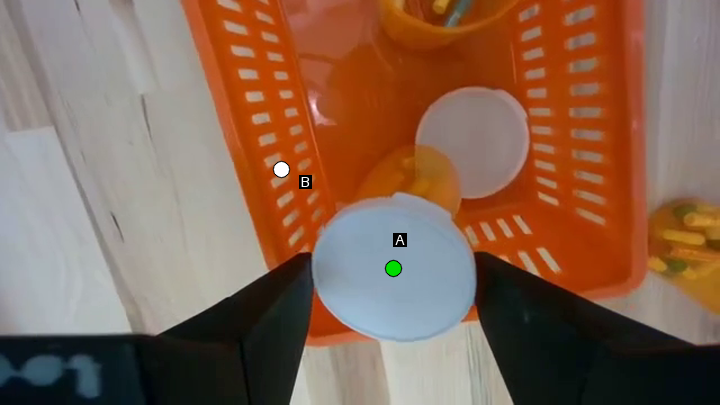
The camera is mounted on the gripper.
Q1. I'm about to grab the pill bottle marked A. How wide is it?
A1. 4.0 cm

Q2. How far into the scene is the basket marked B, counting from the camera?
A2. 12.3 cm

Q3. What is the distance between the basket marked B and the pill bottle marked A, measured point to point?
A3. 5.5 cm

